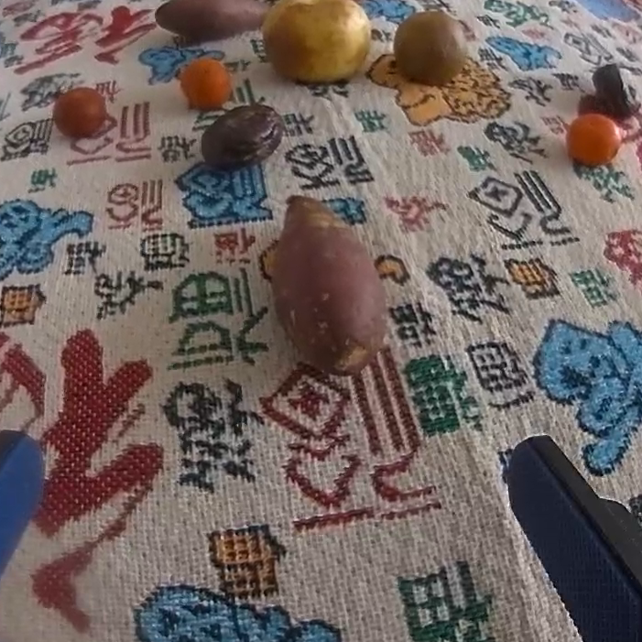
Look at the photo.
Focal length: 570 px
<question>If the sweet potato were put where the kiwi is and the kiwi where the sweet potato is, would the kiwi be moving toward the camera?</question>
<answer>yes</answer>
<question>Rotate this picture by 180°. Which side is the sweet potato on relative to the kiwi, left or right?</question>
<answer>right</answer>
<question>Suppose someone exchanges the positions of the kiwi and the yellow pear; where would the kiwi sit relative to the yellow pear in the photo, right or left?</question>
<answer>left</answer>
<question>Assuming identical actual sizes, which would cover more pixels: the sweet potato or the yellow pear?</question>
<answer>the sweet potato</answer>
